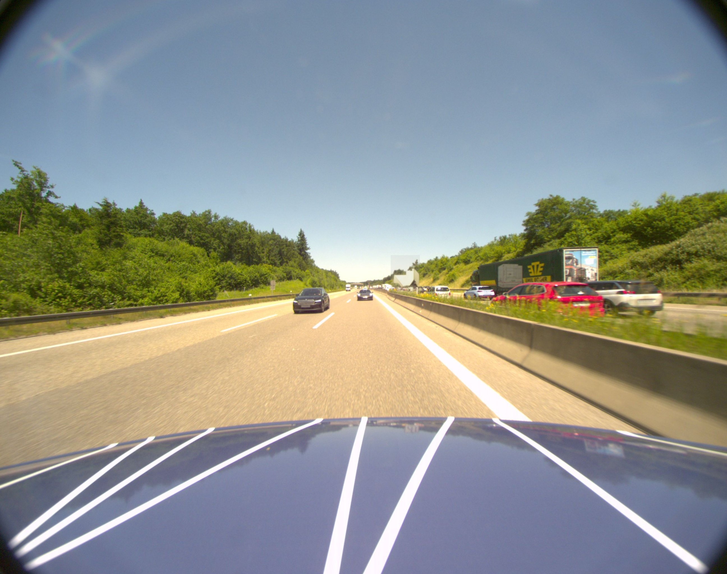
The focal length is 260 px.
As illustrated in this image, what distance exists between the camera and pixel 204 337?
30.6 feet

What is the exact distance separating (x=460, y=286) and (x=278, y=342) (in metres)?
63.7

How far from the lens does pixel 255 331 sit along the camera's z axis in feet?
33.9

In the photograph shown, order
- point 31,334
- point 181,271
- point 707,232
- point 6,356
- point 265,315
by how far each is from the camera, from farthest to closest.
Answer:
point 181,271
point 707,232
point 265,315
point 31,334
point 6,356

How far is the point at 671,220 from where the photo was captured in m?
25.8

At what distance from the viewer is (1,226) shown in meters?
68.3

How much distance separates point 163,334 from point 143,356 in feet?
13.5

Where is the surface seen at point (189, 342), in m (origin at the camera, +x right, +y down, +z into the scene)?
(-5.79, 1.74, 8.42)

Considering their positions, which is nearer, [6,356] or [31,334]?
[6,356]

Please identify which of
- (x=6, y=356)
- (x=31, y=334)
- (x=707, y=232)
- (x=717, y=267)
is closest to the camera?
(x=6, y=356)

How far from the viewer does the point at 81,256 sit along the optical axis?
16.9 meters

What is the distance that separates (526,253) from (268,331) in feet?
189

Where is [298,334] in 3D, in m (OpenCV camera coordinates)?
(-2.42, 1.63, 9.36)

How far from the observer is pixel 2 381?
506 cm

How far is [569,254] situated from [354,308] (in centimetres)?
1573

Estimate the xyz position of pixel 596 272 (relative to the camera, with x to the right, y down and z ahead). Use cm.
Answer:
(1624, -125, 1793)

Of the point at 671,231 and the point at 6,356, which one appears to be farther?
the point at 671,231

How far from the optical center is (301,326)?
11.1 metres

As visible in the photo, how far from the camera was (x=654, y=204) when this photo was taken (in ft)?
93.6

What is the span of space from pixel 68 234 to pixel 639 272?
43475 mm

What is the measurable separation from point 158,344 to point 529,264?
2580 centimetres

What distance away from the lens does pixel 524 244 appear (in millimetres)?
57070

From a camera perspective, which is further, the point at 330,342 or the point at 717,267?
the point at 717,267
